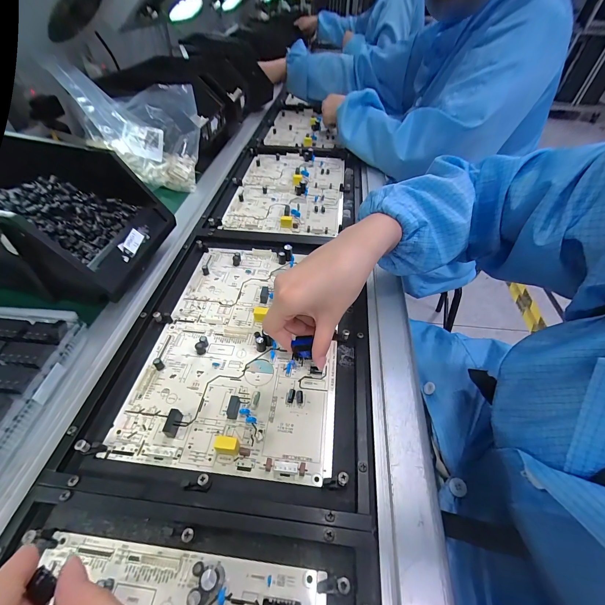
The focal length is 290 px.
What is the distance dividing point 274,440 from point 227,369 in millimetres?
89

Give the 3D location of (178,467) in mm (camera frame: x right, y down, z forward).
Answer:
(-105, 139, 247)

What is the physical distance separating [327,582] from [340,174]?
607 millimetres

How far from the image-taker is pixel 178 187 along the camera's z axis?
525 mm

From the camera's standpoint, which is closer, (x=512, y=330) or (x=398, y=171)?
(x=398, y=171)

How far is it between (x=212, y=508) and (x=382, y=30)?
1.375 metres

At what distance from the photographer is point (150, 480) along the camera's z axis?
23.6 centimetres

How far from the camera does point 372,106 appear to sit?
603 millimetres

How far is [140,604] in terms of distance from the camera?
192mm

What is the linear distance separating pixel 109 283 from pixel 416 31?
2.814 feet

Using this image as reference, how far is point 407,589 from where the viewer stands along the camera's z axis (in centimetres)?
19.2

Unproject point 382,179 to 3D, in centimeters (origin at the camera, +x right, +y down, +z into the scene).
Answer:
(16.5, -25.2, 60.1)

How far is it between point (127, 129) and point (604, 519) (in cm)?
70.5

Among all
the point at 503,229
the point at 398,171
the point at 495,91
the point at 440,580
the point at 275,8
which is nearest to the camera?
the point at 440,580

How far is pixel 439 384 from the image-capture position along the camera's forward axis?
0.471 metres

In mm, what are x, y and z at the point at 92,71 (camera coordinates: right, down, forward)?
(-497, -547, 694)

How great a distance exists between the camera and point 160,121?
487mm

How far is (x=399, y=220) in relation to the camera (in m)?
0.284

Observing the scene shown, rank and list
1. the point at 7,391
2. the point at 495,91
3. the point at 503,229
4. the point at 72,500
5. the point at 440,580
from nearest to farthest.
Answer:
the point at 440,580 < the point at 72,500 < the point at 7,391 < the point at 503,229 < the point at 495,91

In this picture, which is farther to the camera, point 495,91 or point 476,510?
point 495,91

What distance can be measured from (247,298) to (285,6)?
2181mm

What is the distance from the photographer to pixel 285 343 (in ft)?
0.971

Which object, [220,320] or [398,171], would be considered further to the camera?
[398,171]
